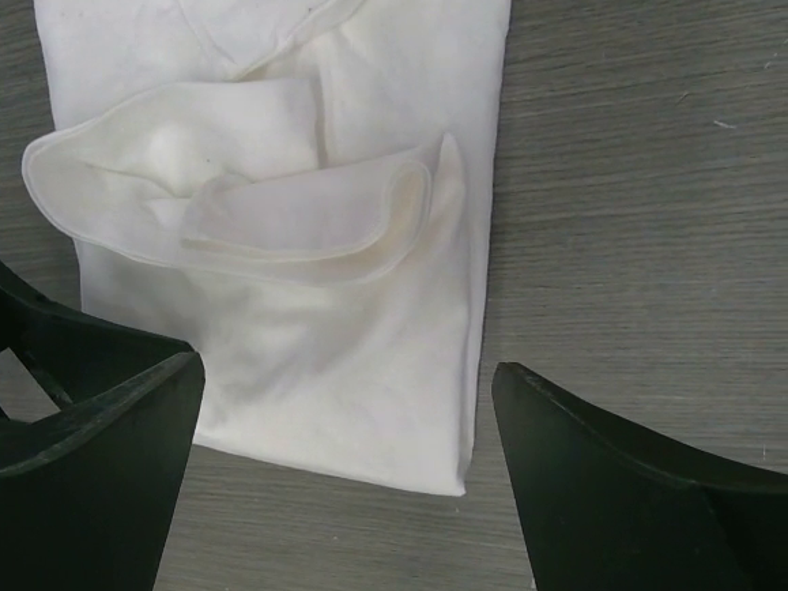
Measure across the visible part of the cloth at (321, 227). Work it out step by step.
True span ≈ 19.6 cm
Edge pixels: (42, 211), (487, 238)
Apparent span = √((487 - 42)² + (238 - 211)²) = 446 px
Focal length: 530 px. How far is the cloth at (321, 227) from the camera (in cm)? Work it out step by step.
Depth = focal length × true span / apparent span = 530 × 19.6 / 446 = 23.3 cm
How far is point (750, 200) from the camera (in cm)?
21.3
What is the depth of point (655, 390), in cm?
24.0
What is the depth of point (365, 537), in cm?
30.4
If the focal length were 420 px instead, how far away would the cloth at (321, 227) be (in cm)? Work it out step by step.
Depth = focal length × true span / apparent span = 420 × 19.6 / 446 = 18.5 cm
